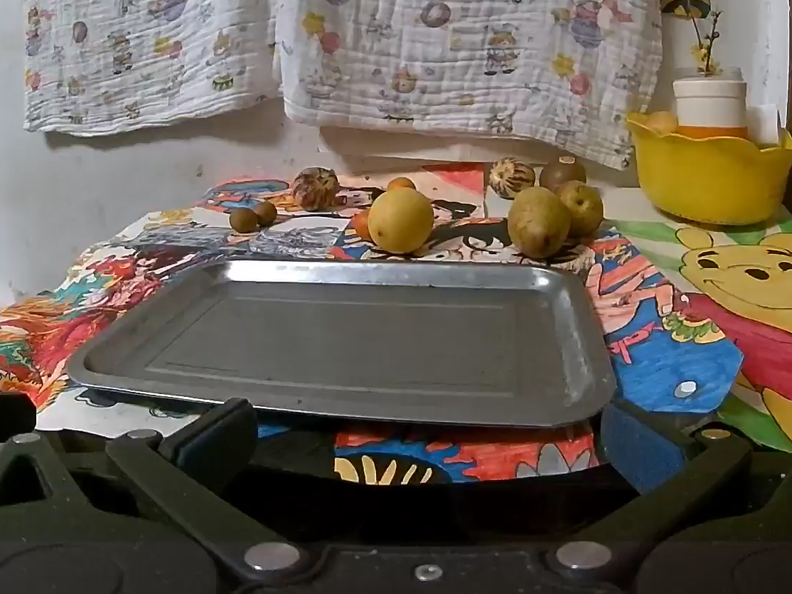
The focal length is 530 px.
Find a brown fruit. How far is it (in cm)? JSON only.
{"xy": [243, 219], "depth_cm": 52.1}
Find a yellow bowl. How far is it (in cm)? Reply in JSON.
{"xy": [709, 181], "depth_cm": 46.2}
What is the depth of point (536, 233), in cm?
41.6
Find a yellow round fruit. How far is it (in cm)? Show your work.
Pixel: (401, 219)
Edge pixels: (367, 221), (433, 221)
Span in pixels = 433 - 367 = 66 px
Real span ≈ 5.5 cm
Depth = focal length · real span / span in pixels = 530 · 5.5 / 66 = 44.2 cm
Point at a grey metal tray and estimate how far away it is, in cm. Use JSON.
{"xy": [488, 344], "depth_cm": 31.0}
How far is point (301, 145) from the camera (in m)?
0.69
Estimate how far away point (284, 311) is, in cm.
35.8
